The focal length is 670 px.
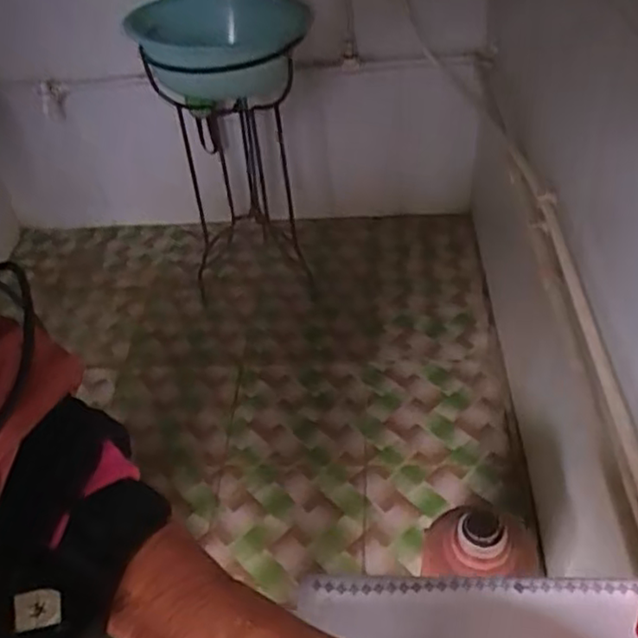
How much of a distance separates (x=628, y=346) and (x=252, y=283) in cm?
109.3

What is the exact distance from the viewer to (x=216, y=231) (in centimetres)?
197.3

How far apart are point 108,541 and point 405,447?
3.759 feet

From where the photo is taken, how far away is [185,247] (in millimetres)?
1997

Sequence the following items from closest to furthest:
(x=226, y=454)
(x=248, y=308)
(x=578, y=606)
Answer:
(x=578, y=606) < (x=226, y=454) < (x=248, y=308)

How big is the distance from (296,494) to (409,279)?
65.1 centimetres

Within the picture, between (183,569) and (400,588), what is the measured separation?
17.3cm

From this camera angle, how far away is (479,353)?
1574 millimetres

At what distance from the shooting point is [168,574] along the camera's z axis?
303 millimetres

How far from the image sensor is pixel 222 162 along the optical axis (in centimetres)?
179.1

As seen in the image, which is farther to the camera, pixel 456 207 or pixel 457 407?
pixel 456 207

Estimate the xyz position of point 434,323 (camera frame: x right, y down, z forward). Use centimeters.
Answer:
(29.1, 1.2, 169.1)

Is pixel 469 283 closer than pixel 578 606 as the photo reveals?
No

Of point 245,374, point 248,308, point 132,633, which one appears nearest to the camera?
point 132,633

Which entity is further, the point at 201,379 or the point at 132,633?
the point at 201,379

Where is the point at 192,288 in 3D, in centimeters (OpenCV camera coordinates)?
(-34.7, -8.4, 184.1)

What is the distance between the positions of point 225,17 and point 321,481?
103.1cm

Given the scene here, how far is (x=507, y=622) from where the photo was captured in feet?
1.346

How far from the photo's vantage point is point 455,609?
0.416 meters

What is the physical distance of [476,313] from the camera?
166.4 cm

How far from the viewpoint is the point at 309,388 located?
1537mm

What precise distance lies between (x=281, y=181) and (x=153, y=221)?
0.621 metres

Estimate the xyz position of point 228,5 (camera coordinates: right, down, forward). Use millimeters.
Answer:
(-199, -691, 1494)
